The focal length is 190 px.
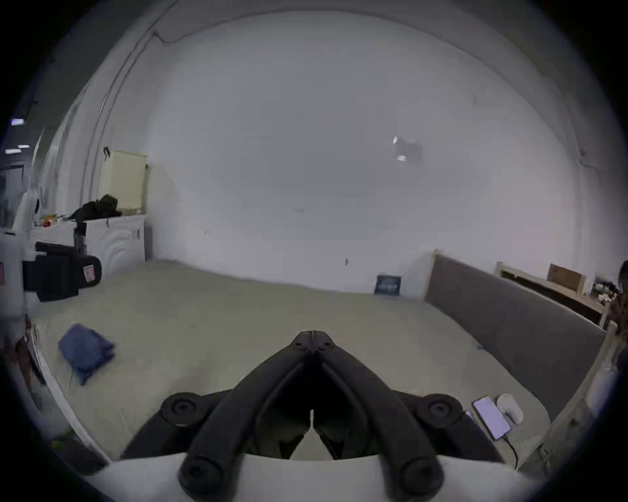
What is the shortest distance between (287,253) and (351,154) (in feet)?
2.440

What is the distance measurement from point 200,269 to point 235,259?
302mm

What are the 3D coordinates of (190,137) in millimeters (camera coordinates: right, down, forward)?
(-958, -886, 1047)

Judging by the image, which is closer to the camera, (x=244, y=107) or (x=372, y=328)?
(x=372, y=328)

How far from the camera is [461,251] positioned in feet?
3.680

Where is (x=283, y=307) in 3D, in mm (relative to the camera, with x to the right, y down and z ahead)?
(-148, 270, 865)

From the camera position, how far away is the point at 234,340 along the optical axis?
54.8cm

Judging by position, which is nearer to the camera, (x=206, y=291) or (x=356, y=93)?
(x=206, y=291)

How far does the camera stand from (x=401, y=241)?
1.123 m

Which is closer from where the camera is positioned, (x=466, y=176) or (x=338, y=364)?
(x=338, y=364)

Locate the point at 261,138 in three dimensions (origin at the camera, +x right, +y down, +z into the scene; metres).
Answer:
(-0.346, -0.751, 1.053)

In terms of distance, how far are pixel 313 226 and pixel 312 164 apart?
39.4 centimetres

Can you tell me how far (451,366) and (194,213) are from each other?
1638 millimetres

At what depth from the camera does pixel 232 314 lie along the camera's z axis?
0.708 meters

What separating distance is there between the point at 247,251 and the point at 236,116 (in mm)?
986

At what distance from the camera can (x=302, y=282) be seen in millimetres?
1168

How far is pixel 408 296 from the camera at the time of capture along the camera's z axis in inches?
46.05

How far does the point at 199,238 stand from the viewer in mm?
1145

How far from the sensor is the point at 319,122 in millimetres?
1032

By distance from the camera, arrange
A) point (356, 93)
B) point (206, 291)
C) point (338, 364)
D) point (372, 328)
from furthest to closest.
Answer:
1. point (356, 93)
2. point (206, 291)
3. point (372, 328)
4. point (338, 364)

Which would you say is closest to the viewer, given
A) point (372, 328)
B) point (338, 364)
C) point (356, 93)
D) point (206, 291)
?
point (338, 364)

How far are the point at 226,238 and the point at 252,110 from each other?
0.931 meters

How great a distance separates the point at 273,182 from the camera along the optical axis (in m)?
1.093
